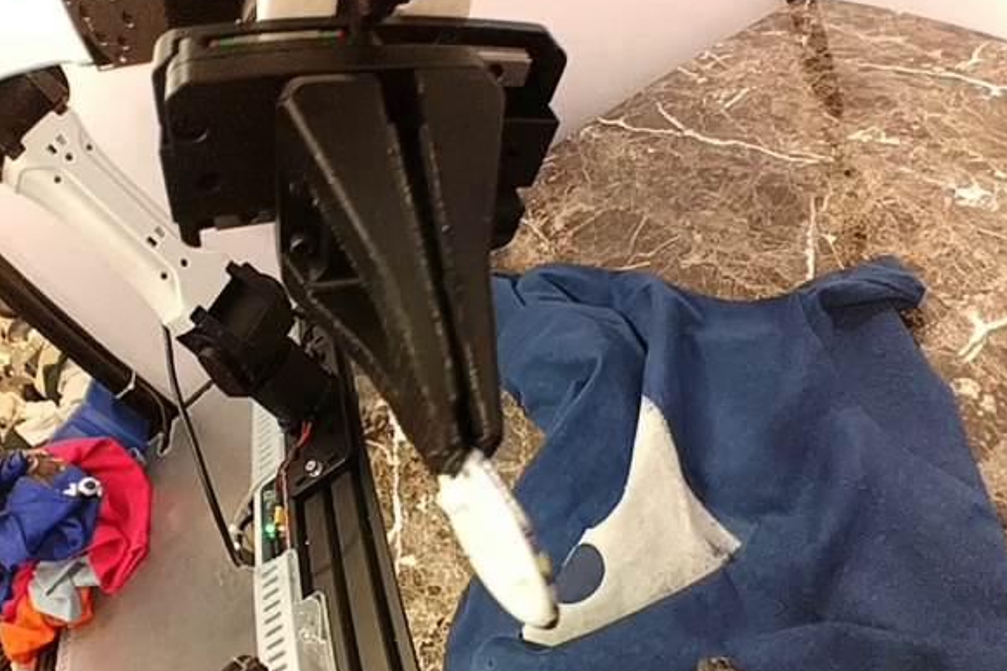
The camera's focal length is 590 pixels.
If the image is split into two equal columns numbered 0 and 1 from the left, which holds the garment located at (810,496), column 0 or column 1?
column 1

From the viewpoint of someone looking back toward the camera, is the garment located at (810,496) on their right or left?
left

